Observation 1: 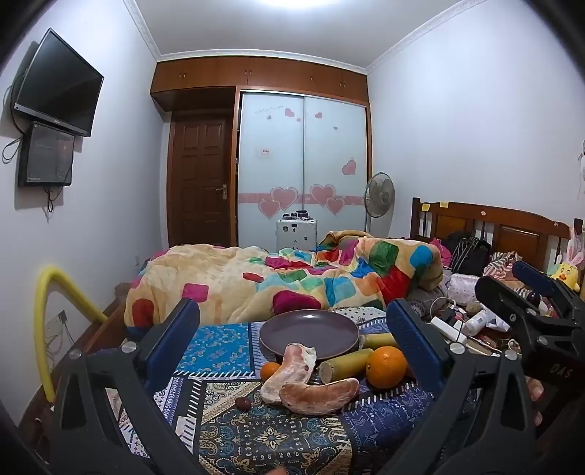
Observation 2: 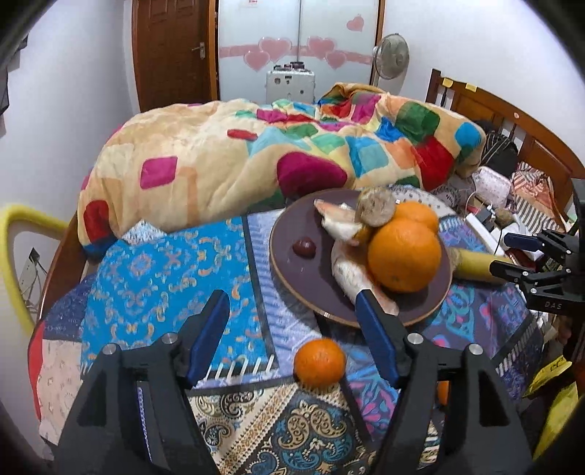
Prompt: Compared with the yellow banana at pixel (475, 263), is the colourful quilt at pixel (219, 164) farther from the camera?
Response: Yes.

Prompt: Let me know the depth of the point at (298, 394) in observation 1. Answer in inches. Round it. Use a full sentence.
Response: The point at (298, 394) in observation 1 sits 9 inches from the camera.

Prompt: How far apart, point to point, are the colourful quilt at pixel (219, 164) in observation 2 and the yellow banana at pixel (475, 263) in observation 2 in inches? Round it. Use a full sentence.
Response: Measured in 3D, the distance from the colourful quilt at pixel (219, 164) in observation 2 to the yellow banana at pixel (475, 263) in observation 2 is 19 inches.

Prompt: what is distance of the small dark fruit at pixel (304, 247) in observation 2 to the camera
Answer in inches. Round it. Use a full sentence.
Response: The range from the camera to the small dark fruit at pixel (304, 247) in observation 2 is 9 inches.

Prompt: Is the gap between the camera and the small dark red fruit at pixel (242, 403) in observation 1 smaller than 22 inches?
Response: Yes.

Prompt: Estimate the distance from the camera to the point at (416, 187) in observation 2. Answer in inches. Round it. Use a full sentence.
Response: Measured from the camera, the point at (416, 187) in observation 2 is 21 inches away.

